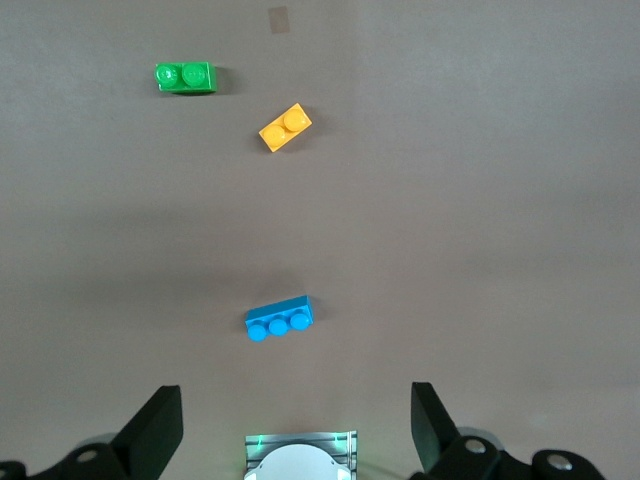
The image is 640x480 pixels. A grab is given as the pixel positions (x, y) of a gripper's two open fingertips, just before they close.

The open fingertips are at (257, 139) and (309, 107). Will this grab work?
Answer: Yes

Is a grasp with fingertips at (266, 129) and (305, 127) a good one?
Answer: No

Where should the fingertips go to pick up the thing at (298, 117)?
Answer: [[273, 111], [297, 144]]

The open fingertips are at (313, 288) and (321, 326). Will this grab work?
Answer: No

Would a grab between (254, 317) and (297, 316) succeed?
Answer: No

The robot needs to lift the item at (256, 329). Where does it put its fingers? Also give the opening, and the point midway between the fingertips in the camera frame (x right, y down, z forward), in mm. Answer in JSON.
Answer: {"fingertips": [[272, 337], [273, 297]], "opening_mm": 67, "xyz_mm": [-75, 109, 579]}

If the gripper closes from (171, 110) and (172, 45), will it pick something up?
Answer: Yes

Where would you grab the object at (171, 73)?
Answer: [[186, 56], [191, 100]]

